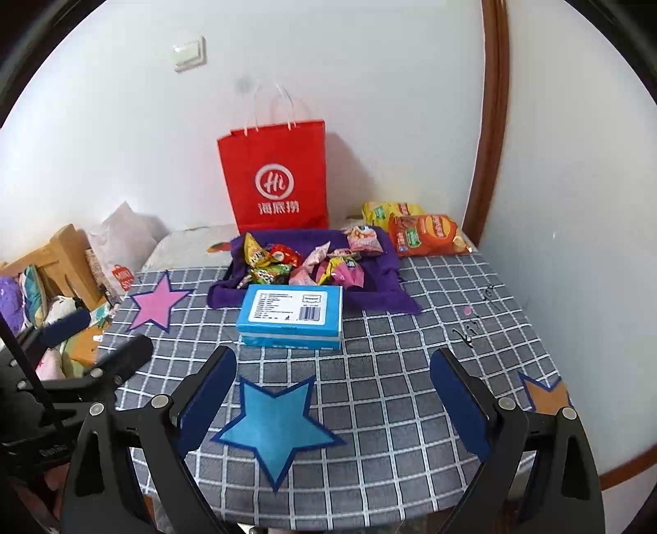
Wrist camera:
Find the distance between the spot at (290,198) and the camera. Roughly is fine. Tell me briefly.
Somewhere near 54 cm.

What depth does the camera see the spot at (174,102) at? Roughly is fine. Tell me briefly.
Around 43 cm.

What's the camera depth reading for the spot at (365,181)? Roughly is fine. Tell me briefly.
Around 65 cm.

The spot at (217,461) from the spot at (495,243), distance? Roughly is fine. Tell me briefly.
Approximately 84 cm.

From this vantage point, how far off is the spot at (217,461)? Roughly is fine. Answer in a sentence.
It's 24 cm away.

